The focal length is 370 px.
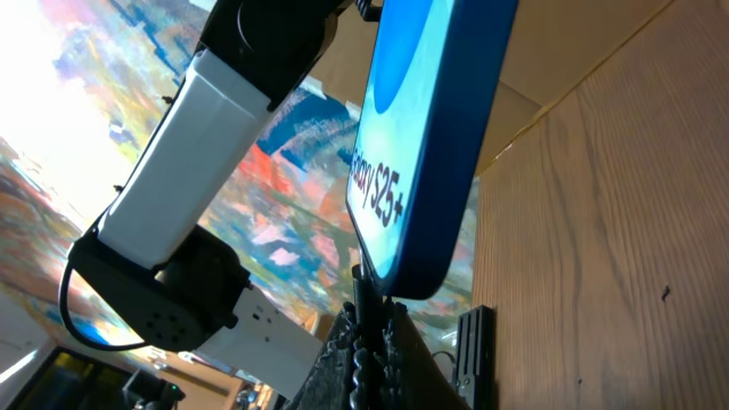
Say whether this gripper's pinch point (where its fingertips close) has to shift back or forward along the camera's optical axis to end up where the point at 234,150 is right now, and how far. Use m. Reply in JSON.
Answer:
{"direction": "forward", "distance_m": 0.151}

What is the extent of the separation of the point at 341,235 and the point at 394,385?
1139mm

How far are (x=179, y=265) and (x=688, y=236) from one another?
0.47 meters

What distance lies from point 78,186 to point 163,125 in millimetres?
1501

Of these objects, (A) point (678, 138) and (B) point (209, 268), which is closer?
(B) point (209, 268)

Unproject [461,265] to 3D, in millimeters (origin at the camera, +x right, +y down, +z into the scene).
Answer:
(309, 192, 1132)

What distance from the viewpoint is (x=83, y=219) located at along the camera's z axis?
1.62m

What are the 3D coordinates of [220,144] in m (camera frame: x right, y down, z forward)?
(-0.093, -0.039, 0.243)

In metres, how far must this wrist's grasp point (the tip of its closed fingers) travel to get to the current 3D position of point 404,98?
0.06

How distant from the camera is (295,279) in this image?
1524mm

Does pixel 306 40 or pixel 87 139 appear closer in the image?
pixel 306 40

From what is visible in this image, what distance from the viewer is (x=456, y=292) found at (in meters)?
1.26

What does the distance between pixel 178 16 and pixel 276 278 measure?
107.3 centimetres

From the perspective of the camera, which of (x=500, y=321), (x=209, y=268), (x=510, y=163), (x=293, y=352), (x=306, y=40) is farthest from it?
(x=510, y=163)

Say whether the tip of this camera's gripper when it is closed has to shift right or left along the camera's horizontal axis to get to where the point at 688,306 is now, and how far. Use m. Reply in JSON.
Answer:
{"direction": "right", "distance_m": 0.279}

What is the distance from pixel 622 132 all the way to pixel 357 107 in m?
0.49

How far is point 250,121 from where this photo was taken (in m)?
0.23

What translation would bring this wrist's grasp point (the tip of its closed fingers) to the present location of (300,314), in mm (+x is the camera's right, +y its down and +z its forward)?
(-297, 508, 1703)

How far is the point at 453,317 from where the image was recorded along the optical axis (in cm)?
139.5

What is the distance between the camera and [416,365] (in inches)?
2.59

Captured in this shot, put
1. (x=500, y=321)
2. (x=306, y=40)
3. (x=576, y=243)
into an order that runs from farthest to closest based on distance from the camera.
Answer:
(x=500, y=321), (x=576, y=243), (x=306, y=40)

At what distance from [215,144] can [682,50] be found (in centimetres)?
55.0

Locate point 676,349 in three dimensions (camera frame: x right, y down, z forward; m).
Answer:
(0.264, 0.122, 0.307)

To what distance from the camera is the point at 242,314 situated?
1.179 feet

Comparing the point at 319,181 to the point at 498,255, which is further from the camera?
the point at 319,181

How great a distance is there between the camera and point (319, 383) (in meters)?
0.06

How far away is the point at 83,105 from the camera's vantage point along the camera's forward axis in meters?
1.03
